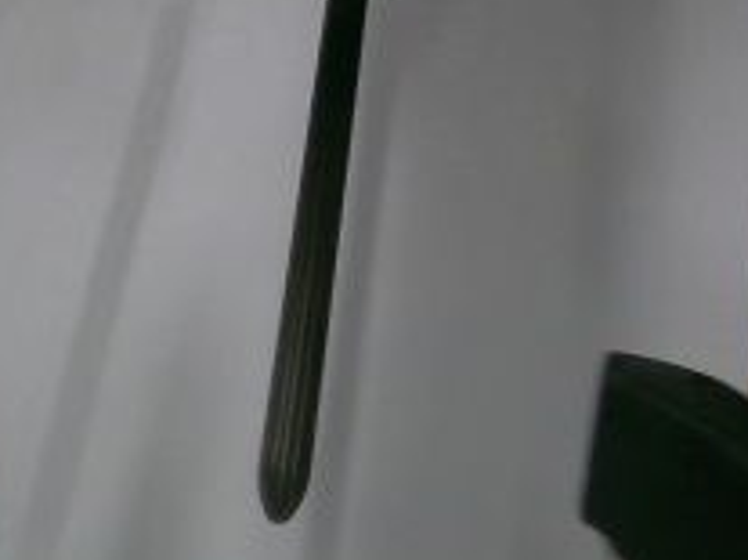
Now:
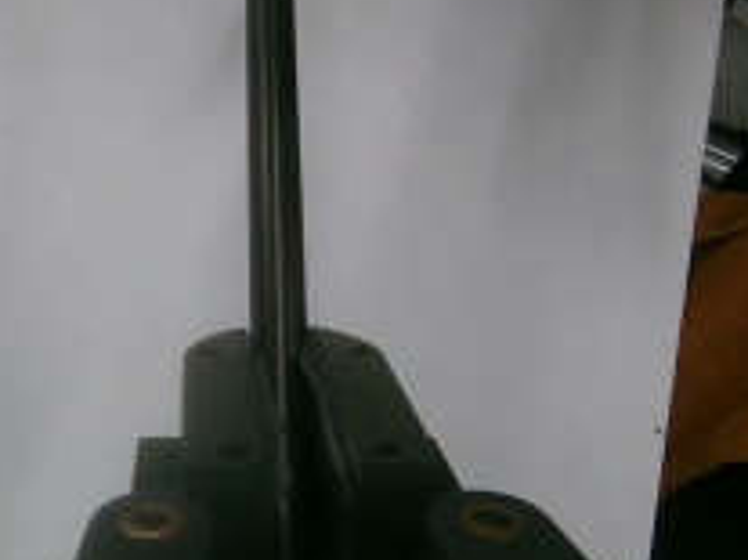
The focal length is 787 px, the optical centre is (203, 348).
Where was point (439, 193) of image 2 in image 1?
[446, 179]
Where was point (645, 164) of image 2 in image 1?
[695, 80]
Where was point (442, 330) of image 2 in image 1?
[469, 352]
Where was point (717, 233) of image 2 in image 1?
out of view
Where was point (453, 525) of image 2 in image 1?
on the gripper
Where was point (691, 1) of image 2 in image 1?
out of view
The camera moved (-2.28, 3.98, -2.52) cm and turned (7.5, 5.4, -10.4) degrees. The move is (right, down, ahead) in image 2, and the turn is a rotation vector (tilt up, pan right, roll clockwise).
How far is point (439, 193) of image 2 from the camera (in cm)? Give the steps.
Same point in image 1: (446, 179)
Lens distortion: small
With the camera's turn undone = (446, 179) rotated by (-7.5, -5.4, 10.4) degrees = (380, 325)
Parallax in y = 325 − 193 = 132 px
Pixels from centre = 325 − 348 = -23 px
Depth = (focal length × move down − pixels from centre × move ahead) / parallax = (787 × 3.98 − (-23) × (-2.52)) / 132 = (3132.26 − 57.96) / 132 = 3074.3 / 132 = 23.3 cm
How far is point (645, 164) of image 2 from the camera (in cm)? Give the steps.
Same point in image 1: (695, 80)
Lens distortion: small
With the camera's turn undone = (695, 80) rotated by (-7.5, -5.4, 10.4) degrees = (614, 279)
Parallax in y = 279 − 164 = 115 px
Pixels from centre = 279 − 348 = -69 px
Depth = (focal length × move down − pixels from centre × move ahead) / parallax = (787 × 3.98 − (-69) × (-2.52)) / 115 = (3132.26 − 173.88) / 115 = 2958.38 / 115 = 25.7 cm
